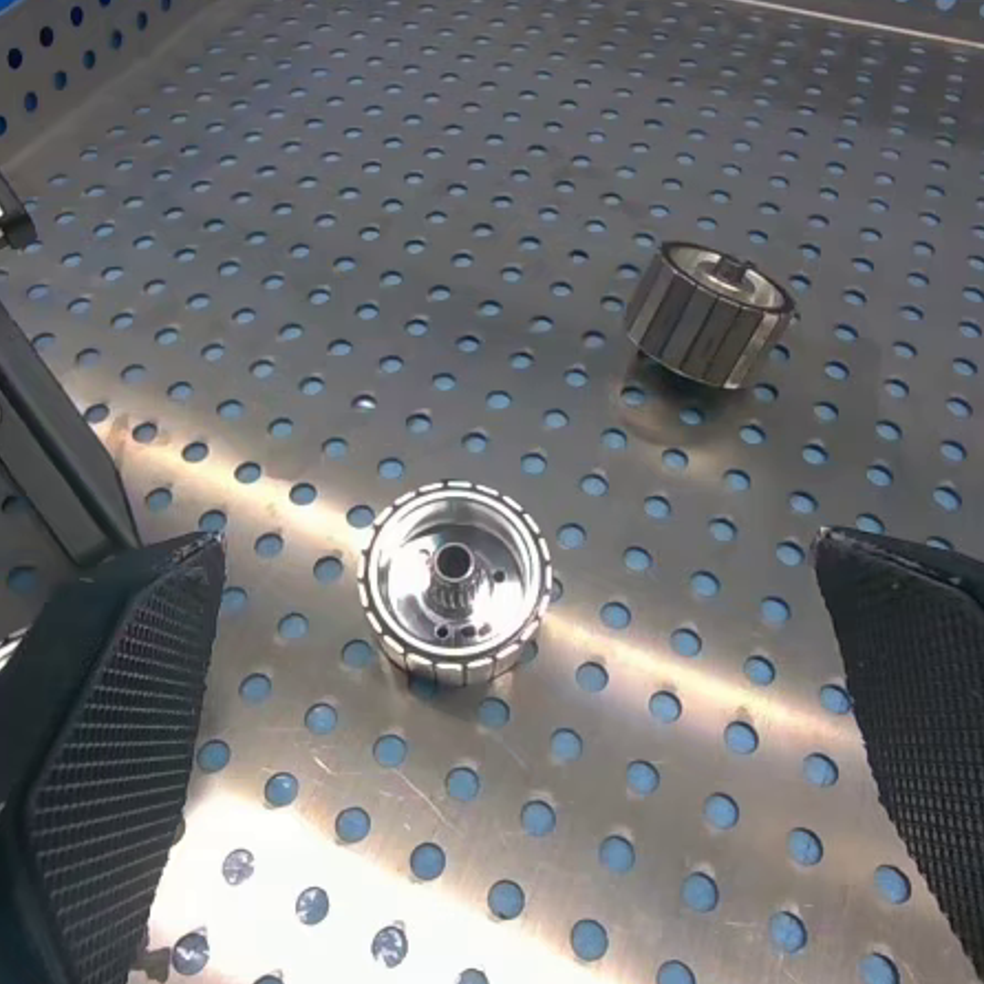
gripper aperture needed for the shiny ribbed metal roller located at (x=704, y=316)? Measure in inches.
about 1.7 in
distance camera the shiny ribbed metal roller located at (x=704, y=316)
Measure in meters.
about 0.258 m
